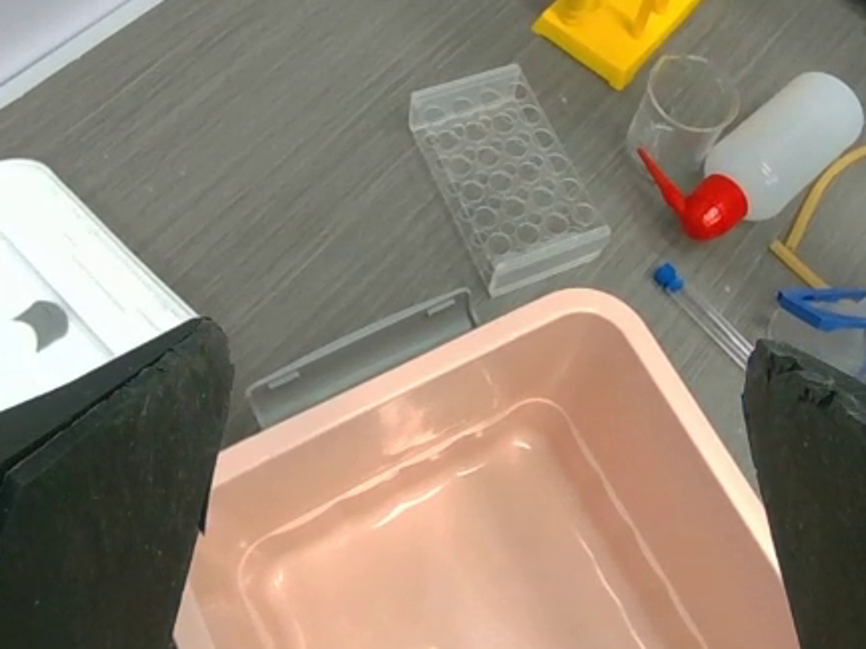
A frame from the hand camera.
fingertips to the glossy pink tub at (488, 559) under 6 inches? Yes or no?
Answer: No
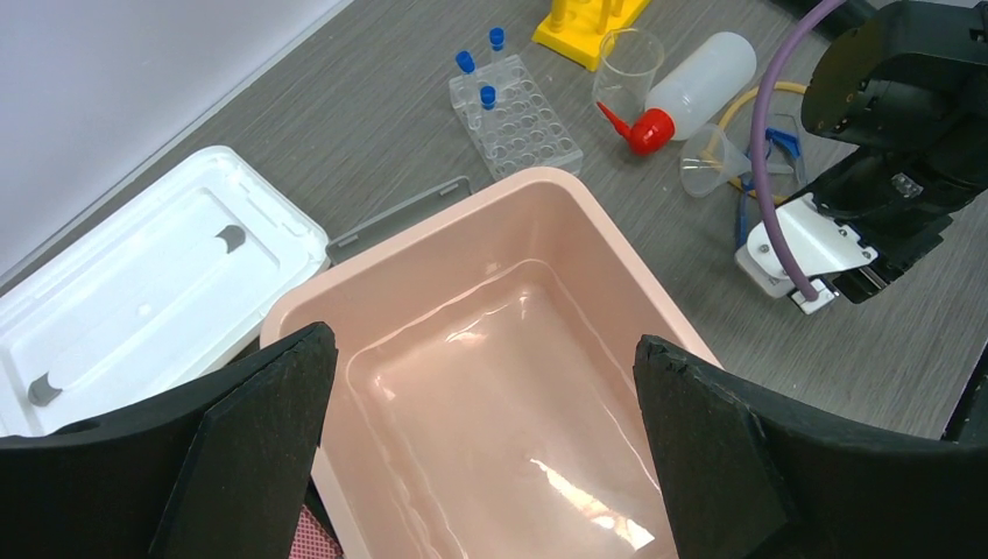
fingertips to the blue cap at (464, 61) under 5 inches? Yes or no?
Answer: No
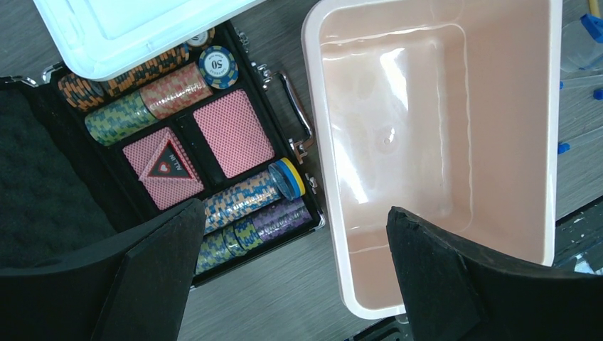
fingertips to the case at (103, 170) under 8 inches? Yes or no?
Answer: No
